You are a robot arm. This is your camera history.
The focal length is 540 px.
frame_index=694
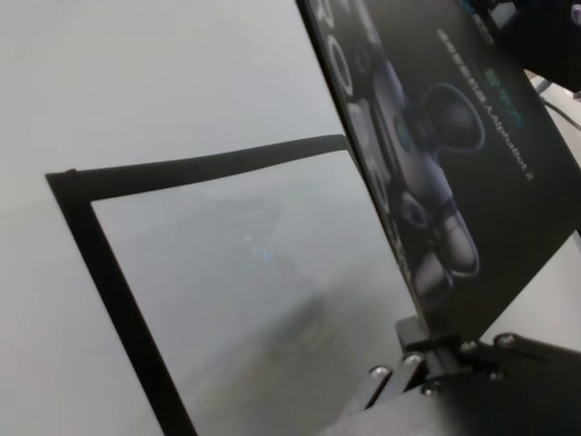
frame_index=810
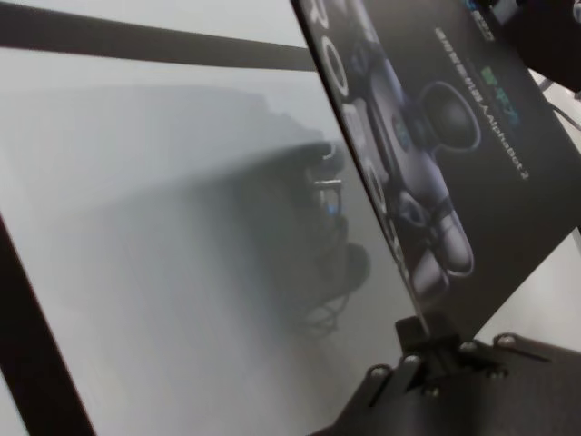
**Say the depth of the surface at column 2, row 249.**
Its depth is about 22.7 cm.

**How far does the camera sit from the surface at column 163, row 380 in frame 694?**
Approximately 26.6 cm.

